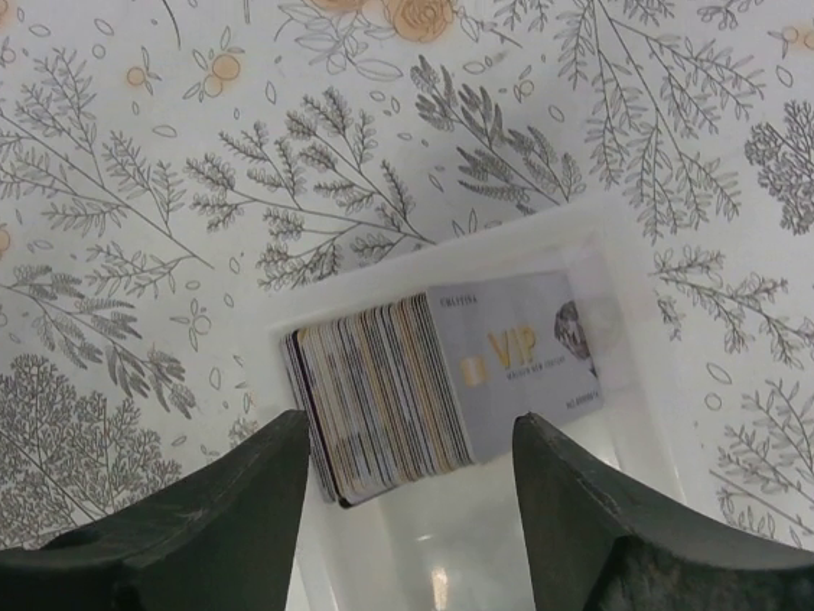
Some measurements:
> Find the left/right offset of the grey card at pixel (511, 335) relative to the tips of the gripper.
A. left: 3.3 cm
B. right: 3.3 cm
B. right: 3.3 cm
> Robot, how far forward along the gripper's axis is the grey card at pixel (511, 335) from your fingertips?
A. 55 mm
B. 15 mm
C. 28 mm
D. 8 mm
A. 55 mm
